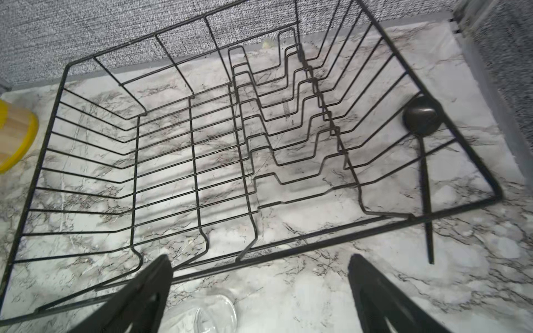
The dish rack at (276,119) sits 0.262 m from the gripper's fingertips.
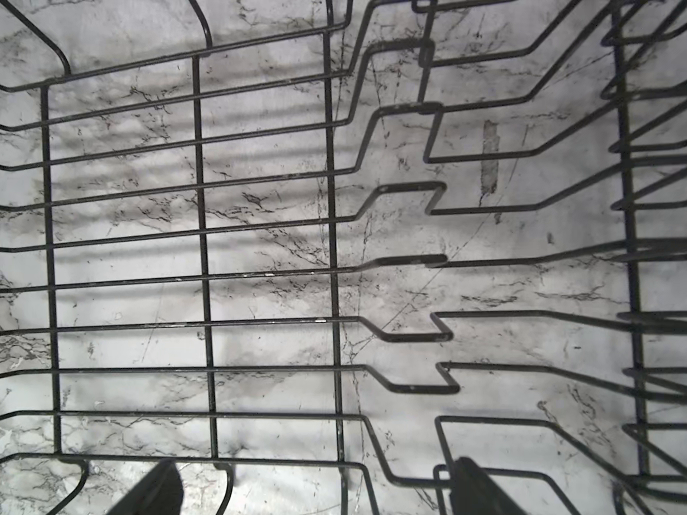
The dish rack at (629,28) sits 0.267 m from the gripper's fingertips.
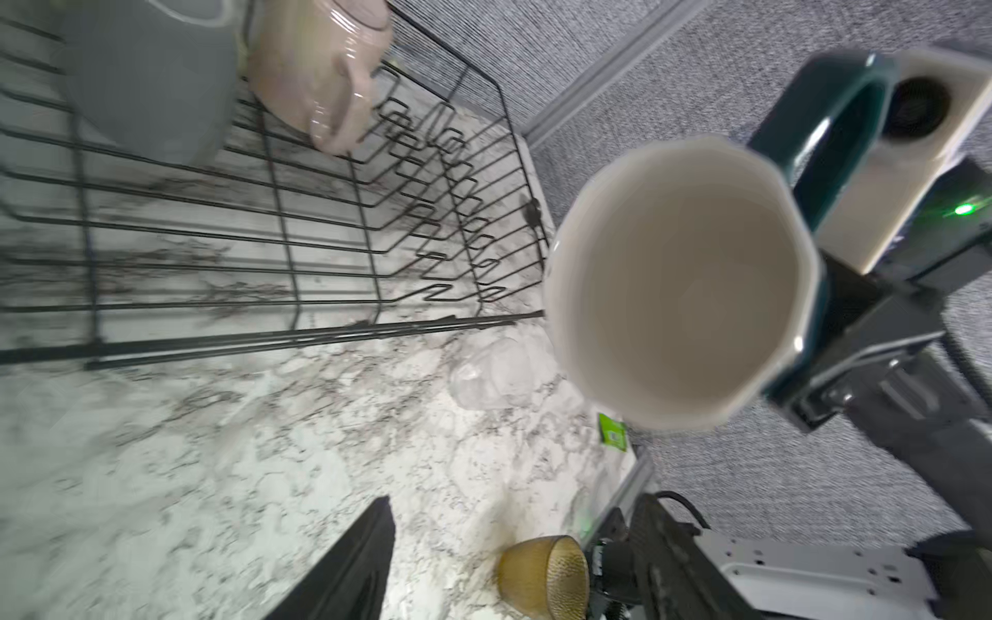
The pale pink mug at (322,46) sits 0.335 m from the gripper's fingertips.
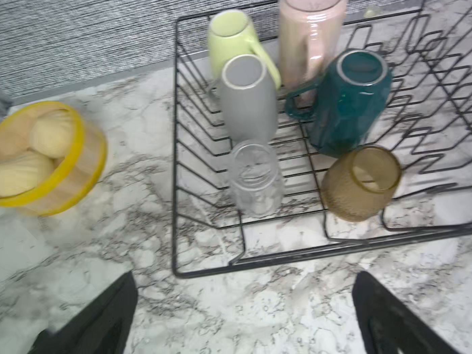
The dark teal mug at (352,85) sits 0.202 m from the gripper's fingertips.
